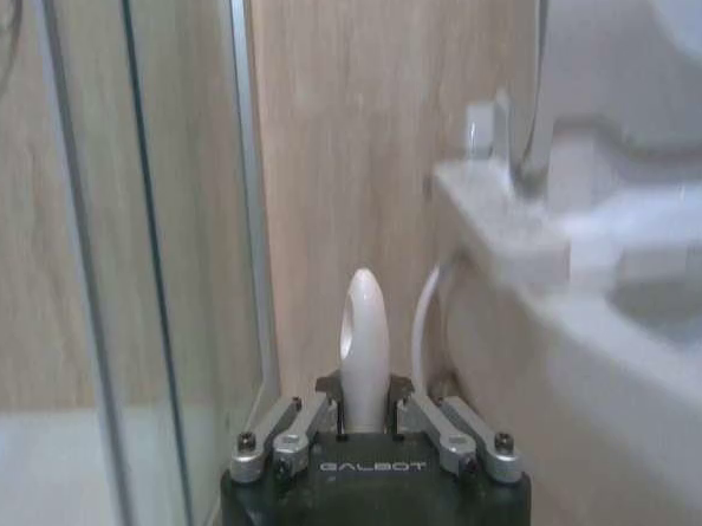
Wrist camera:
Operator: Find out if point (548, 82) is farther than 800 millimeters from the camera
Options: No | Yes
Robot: No
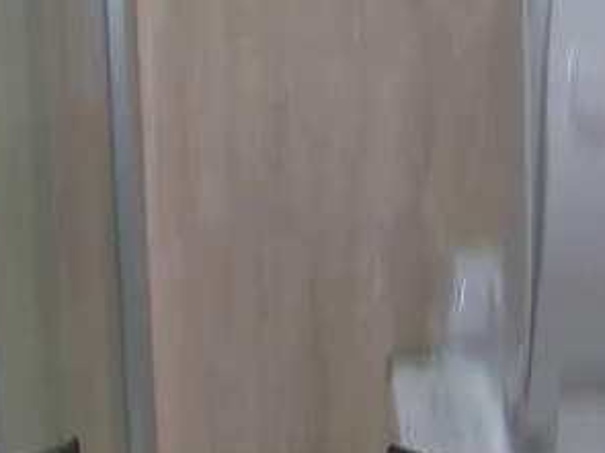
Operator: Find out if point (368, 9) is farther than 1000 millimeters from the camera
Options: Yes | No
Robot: No
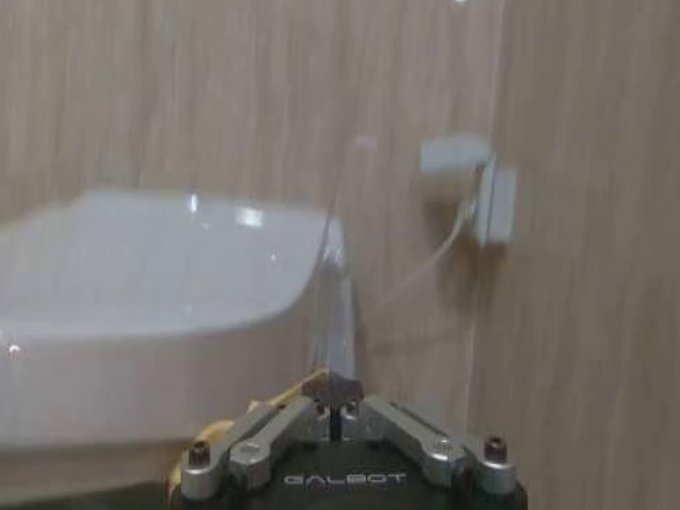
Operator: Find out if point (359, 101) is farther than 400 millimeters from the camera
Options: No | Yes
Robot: Yes
